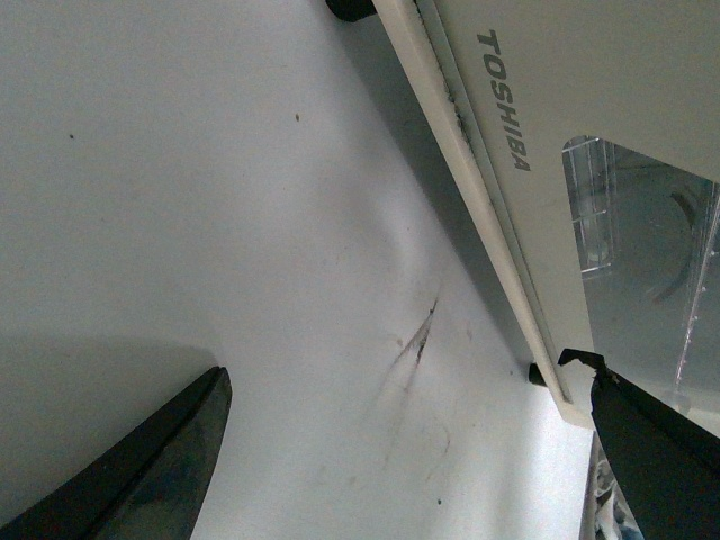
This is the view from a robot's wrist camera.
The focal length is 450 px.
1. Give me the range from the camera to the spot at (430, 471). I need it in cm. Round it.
20 cm
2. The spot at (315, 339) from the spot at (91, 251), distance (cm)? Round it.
6 cm
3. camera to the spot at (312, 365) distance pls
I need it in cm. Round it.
12 cm
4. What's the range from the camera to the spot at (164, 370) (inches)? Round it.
3 in
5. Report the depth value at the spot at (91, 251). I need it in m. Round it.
0.08 m
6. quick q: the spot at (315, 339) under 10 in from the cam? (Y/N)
Y
